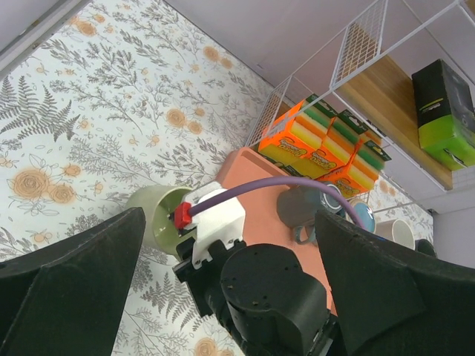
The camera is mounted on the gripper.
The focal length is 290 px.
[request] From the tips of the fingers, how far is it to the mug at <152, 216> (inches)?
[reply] The mug at <152, 216> is 8.2 inches away.
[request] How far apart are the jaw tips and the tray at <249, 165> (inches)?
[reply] I'd put it at 17.7 inches.
